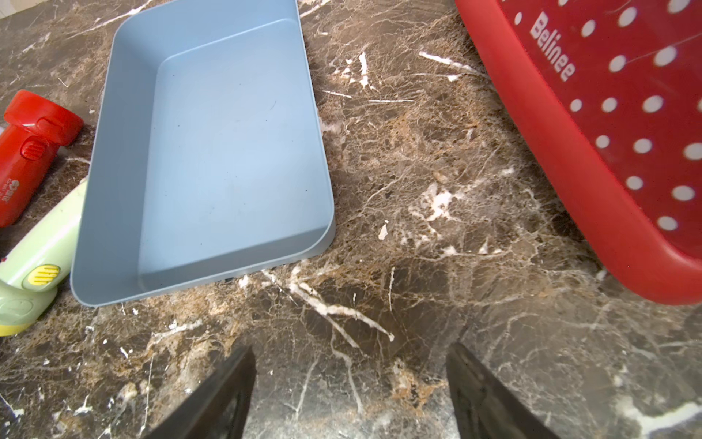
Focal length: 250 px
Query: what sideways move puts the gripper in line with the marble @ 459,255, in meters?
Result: Right: 0.076 m
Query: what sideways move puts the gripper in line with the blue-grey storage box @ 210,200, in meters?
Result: Left: 0.124 m
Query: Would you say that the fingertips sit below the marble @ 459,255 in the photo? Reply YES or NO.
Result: YES
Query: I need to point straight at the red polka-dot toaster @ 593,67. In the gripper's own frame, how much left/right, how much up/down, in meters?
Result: Right: 0.124 m; up: 0.096 m
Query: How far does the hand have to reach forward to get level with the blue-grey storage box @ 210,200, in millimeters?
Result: 136 mm
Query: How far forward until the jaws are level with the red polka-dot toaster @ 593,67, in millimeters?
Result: 83 mm
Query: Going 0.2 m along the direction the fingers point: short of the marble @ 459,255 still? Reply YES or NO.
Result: NO
